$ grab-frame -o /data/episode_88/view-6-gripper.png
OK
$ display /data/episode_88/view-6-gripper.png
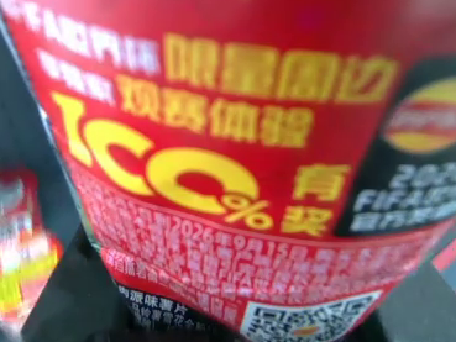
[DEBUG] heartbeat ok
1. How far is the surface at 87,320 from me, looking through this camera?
approximately 7.3 centimeters
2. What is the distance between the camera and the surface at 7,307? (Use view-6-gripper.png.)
approximately 34.0 centimeters
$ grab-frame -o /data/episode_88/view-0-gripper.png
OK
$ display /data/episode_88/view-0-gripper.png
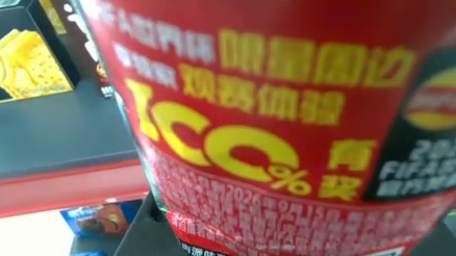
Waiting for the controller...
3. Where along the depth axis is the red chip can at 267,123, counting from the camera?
approximately 4.0 centimeters
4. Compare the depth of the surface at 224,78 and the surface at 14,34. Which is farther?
the surface at 14,34
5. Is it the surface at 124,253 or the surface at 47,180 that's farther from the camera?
the surface at 47,180
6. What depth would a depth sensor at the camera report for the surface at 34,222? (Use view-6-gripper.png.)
approximately 44.3 centimeters
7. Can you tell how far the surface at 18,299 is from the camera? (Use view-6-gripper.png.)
approximately 34.5 centimeters
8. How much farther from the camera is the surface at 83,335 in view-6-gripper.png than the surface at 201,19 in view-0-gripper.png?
3.5 centimeters
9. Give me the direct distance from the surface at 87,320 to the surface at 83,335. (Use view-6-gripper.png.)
approximately 0.3 centimeters
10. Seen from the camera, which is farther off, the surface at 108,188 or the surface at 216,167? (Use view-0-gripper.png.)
the surface at 108,188
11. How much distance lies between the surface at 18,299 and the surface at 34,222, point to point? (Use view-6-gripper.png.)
approximately 11.8 centimeters
